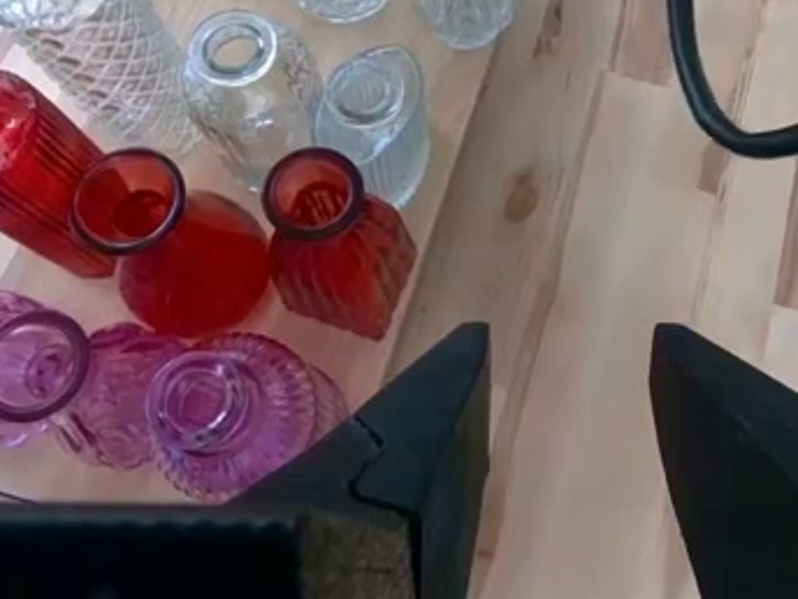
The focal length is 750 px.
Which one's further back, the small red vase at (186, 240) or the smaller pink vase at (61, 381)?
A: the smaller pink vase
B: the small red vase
B
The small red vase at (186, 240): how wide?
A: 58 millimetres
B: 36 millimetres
A
